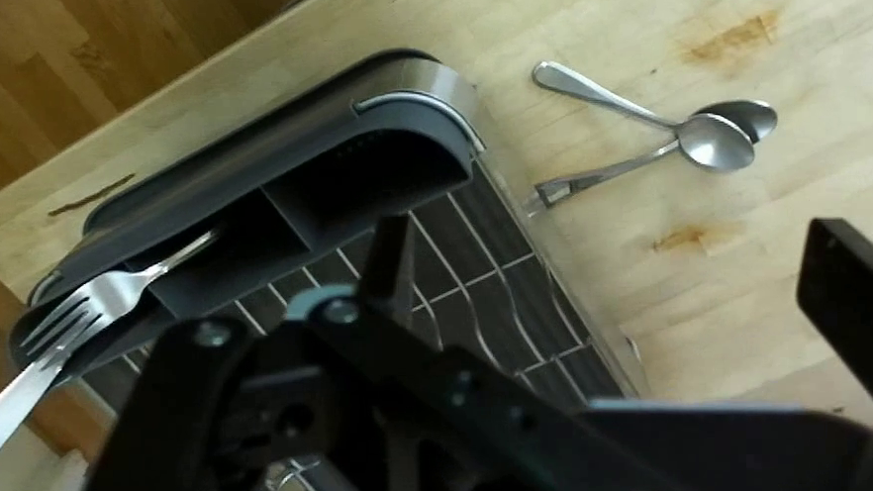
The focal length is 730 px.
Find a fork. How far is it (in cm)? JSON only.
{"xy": [102, 301], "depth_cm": 40.0}
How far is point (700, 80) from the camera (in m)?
0.51
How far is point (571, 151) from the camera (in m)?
0.53
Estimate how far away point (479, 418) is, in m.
0.09
